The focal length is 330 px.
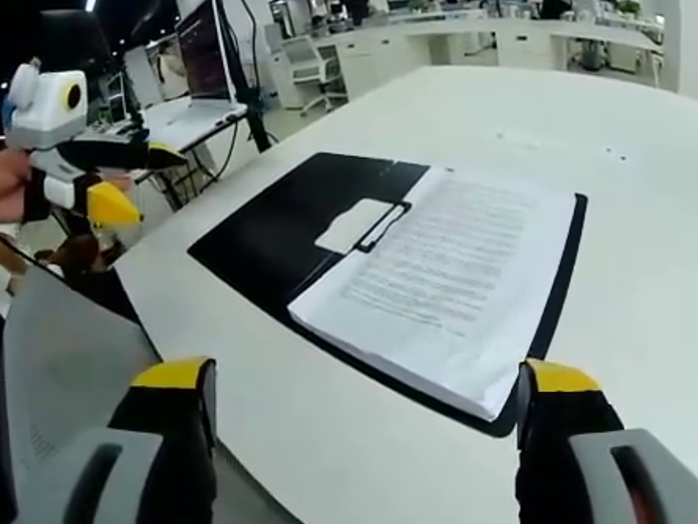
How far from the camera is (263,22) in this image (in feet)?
11.793

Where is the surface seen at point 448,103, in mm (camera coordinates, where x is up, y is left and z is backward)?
(367, -234, -687)

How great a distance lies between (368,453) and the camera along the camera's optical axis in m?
0.215

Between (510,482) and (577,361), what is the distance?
111 millimetres

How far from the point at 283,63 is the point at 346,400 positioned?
11.936 ft

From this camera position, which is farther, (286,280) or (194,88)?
(194,88)

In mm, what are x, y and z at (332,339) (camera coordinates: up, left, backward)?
(-69, 15, -292)

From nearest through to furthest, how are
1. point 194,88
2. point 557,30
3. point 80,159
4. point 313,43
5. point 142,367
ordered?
1. point 80,159
2. point 142,367
3. point 194,88
4. point 557,30
5. point 313,43

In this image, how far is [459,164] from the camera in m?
0.472

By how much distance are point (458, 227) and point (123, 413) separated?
34.3 cm

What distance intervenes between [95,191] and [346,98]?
11.113ft

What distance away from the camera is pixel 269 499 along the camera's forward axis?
0.199 metres

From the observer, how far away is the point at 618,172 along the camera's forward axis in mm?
357

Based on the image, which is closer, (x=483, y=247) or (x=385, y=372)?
(x=385, y=372)

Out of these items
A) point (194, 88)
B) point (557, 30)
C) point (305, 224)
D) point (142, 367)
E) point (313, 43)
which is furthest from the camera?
point (313, 43)

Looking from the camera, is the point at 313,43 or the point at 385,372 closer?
the point at 385,372

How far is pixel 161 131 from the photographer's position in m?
0.683

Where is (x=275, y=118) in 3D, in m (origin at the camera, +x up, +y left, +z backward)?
(1.608, 0.847, -3.467)

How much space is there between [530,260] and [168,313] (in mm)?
422

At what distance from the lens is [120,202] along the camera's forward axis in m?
0.200

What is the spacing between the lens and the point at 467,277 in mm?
298

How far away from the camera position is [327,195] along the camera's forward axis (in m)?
0.494

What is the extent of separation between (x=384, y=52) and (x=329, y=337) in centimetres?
271.3
